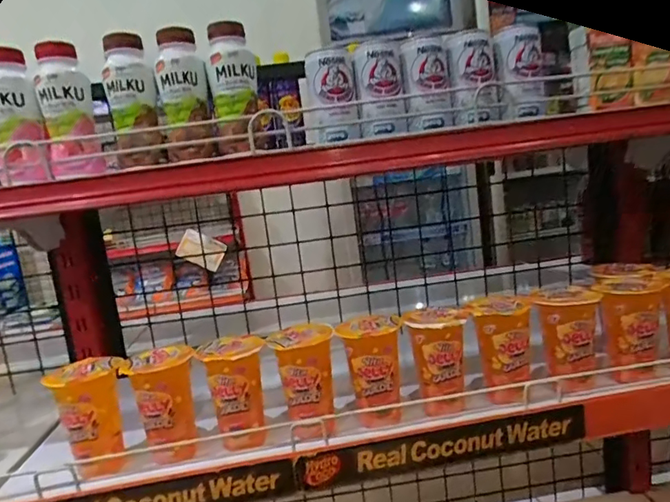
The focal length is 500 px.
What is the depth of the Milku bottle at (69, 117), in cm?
54.1
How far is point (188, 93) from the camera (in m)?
0.516
